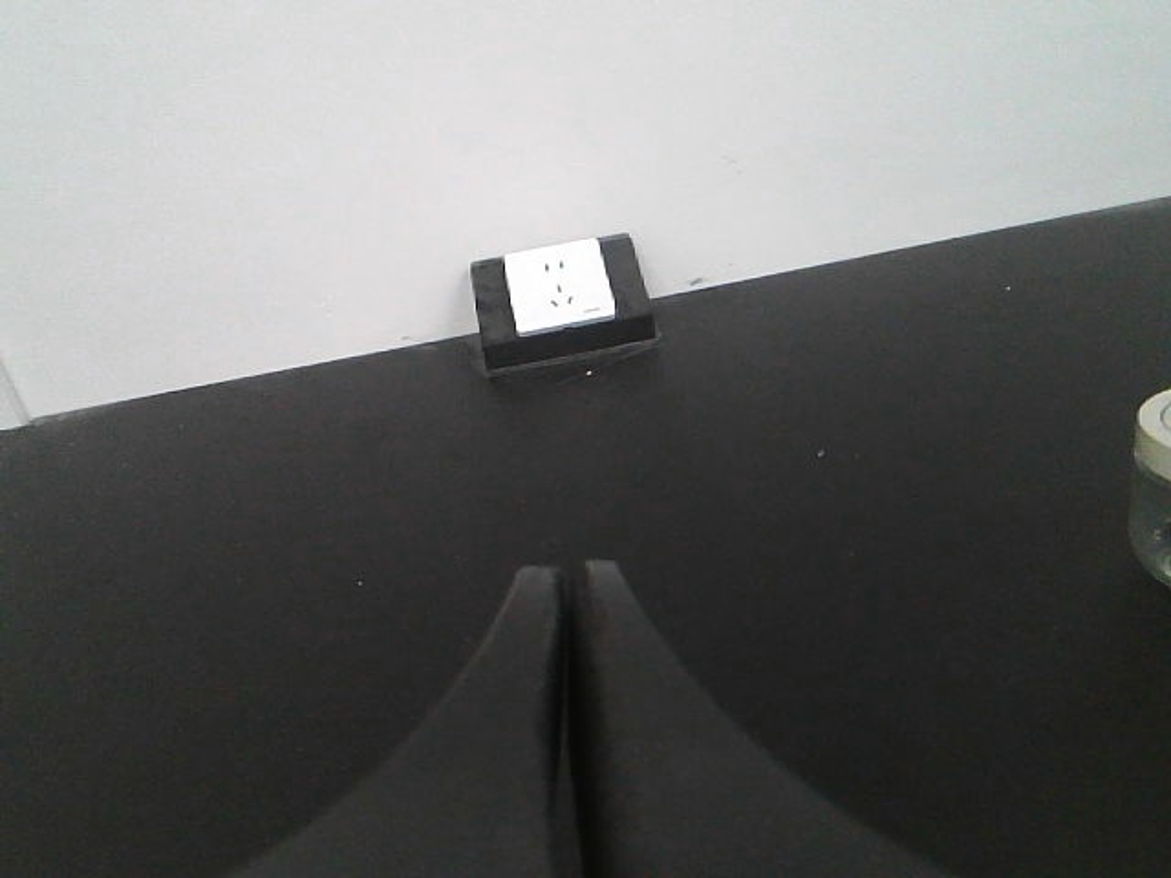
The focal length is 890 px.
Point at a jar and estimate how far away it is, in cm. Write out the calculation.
Pixel: (1153, 430)
Opposite edges: (1149, 399), (1149, 571)
Size in pixels = 571 - 399 = 172 px
Physical size ≈ 8.2 cm
Distance from the camera = focal length · physical size / size in pixels = 890 · 8.2 / 172 = 42.4 cm
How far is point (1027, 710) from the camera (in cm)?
37.5
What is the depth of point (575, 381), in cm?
71.0
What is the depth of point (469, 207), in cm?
77.7
